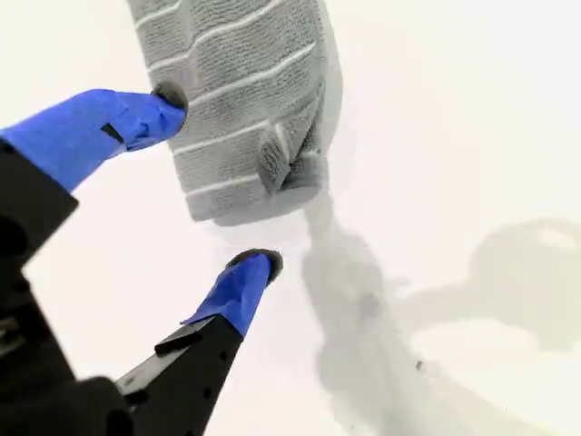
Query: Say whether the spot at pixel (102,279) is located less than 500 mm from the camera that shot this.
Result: Yes
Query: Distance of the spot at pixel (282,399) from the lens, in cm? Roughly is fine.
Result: ~23 cm
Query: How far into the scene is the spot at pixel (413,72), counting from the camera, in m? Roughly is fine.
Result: ~0.18 m
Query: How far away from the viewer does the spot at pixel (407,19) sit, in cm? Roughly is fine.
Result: ~18 cm
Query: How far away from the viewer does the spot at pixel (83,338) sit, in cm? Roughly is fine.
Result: ~28 cm
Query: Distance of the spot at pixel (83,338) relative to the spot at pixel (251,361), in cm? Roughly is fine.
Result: ~13 cm
